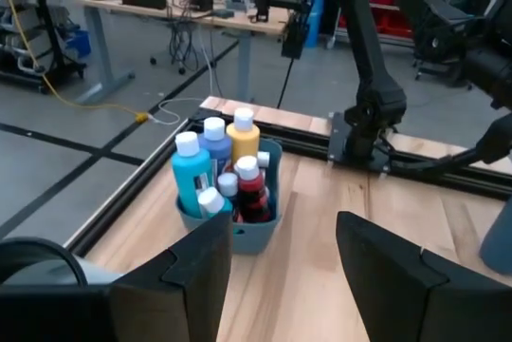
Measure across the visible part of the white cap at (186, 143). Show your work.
Physical size ≈ 3.1 cm
Endpoints: (185, 132), (189, 156)
Size in pixels = √((189 − 185)² + (156 − 132)²) = 24 px
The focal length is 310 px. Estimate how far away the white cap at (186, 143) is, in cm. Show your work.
Depth = focal length × physical size / size in pixels = 310 × 3.1 / 24 = 40.0 cm
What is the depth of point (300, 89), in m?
3.08
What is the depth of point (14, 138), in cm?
201.8
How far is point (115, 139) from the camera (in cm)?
212.3
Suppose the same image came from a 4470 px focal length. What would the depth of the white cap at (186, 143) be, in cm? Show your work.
Depth = focal length × physical size / size in pixels = 4470 × 3.1 / 24 = 577.4 cm
